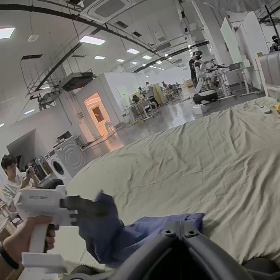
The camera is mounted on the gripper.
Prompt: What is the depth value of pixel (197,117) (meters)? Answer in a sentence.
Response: The distance between the lens and pixel (197,117) is 3.09 m.

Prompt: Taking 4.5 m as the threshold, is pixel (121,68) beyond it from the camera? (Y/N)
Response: Y.

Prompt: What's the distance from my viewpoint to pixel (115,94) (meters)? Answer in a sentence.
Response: The depth of pixel (115,94) is 7.31 m.

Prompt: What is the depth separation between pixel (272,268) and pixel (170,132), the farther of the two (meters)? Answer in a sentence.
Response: Behind pixel (272,268), at a greater camera distance, sits pixel (170,132), by 1.04 m.

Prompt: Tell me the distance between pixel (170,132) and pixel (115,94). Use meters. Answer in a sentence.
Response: The distance separating pixel (170,132) and pixel (115,94) is roughly 6.69 m.

